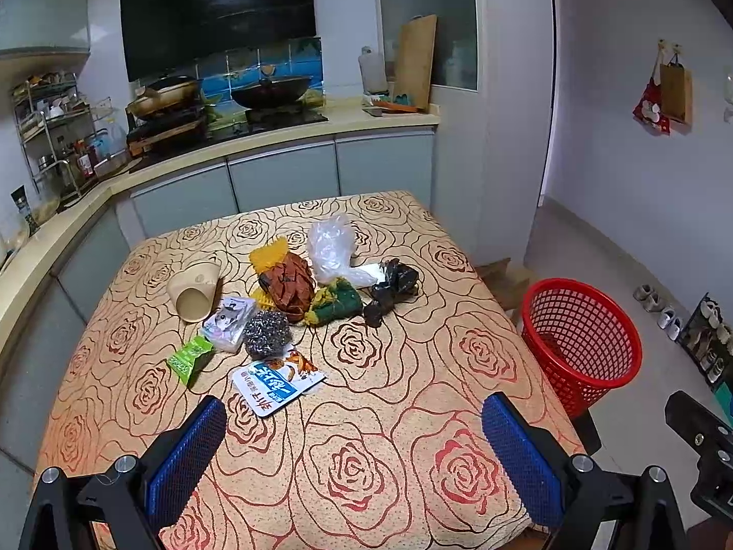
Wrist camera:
1. The black bag at x=392, y=290 is fixed in place; which horizontal direction should the tissue pack at x=229, y=323 be shifted to reach it?
Right
2. From this view, does the green-yellow cloth at x=338, y=303 appear narrower than 9cm? Write 1 for yes and 0 for no.
1
3. Down or up: in the picture, where is the black bag at x=392, y=290 compared with the blue-white snack wrapper at x=277, y=382?
Up
4. What displacement of the tissue pack at x=229, y=323, in camera-frame left/right, up/down and forward/back, would make it coincide with the green wrapper at x=190, y=359? A rough figure will do.
4cm to the left, 4cm down, 3cm back
5. Could you check if the black bag at x=392, y=290 is to the left or right of the blue-white snack wrapper at x=277, y=382 in this image?
Right
6. Getting the black bag at x=392, y=290 to the tipped paper cup at x=196, y=292 means moving it which way on screen, right or left?
Left
